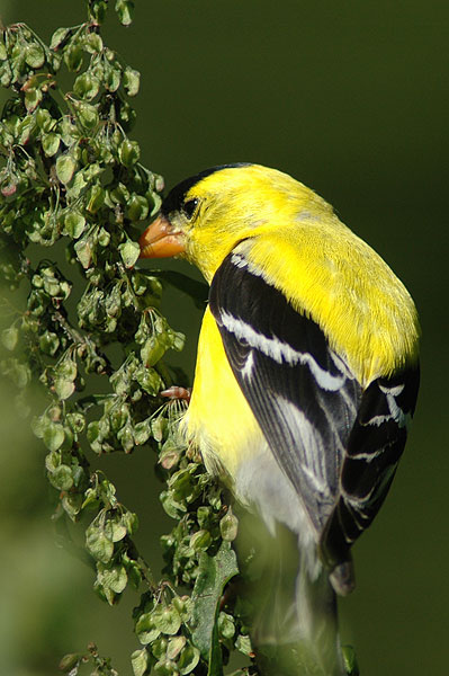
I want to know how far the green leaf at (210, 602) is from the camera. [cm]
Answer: 30.4 cm, roughly.
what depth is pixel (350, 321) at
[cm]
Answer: Pixel (350, 321) sits about 36.9 cm away.
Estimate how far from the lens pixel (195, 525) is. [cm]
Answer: I'd estimate 32.0 cm.
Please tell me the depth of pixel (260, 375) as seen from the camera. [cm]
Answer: Roughly 36.4 cm.
